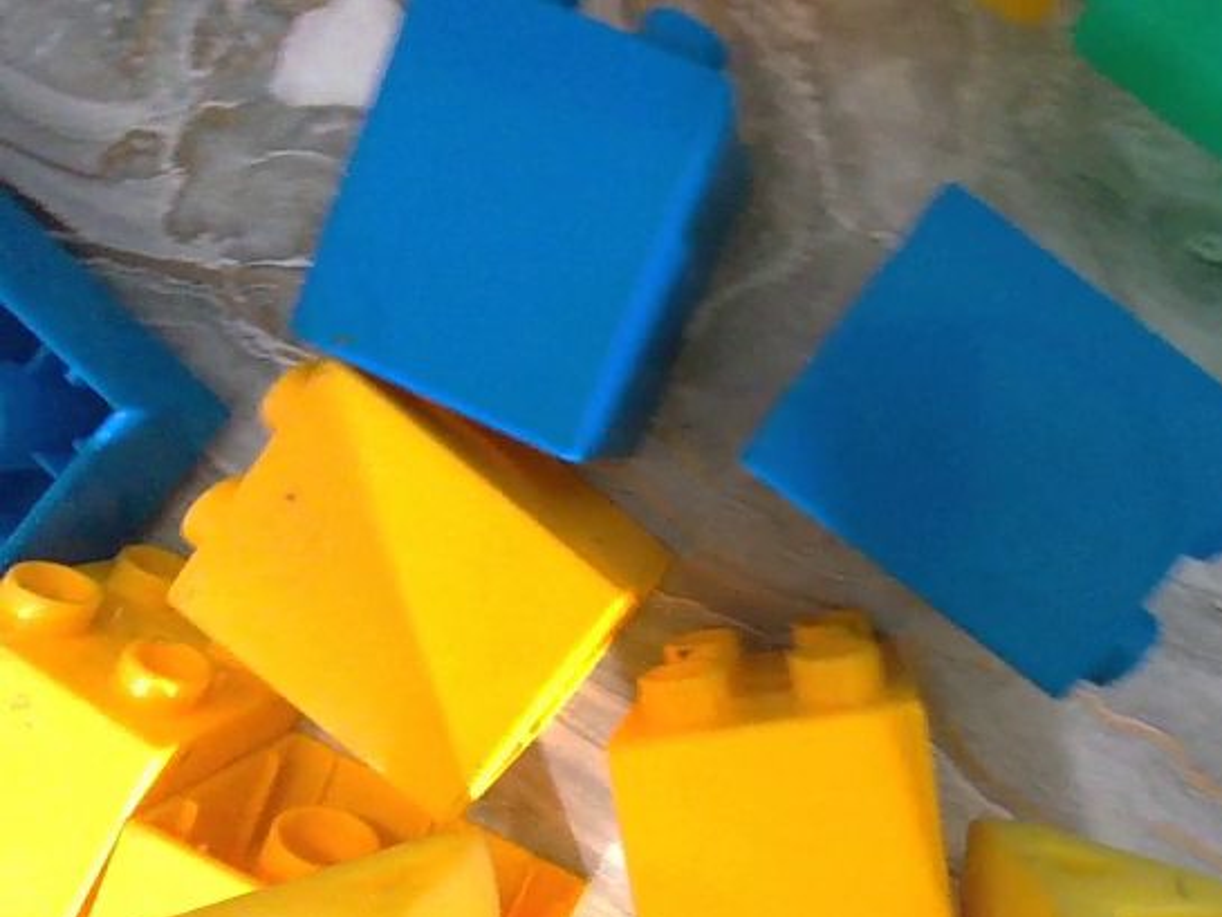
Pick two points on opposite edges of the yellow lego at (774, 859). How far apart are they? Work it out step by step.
Real size ≈ 3.1 cm
Endpoints: (631, 880), (940, 835)
Size in the image = √((940 - 631)² + (880 - 835)²) = 312 px
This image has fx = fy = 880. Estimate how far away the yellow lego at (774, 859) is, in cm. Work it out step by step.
Depth = focal length · real size / size in the image = 880 · 3.1 / 312 = 8.7 cm
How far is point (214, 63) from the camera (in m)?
0.115
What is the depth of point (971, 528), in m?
0.081
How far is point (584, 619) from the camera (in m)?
0.086
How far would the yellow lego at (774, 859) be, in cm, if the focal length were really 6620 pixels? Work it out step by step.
Depth = focal length · real size / size in the image = 6620 · 3.1 / 312 = 65.8 cm
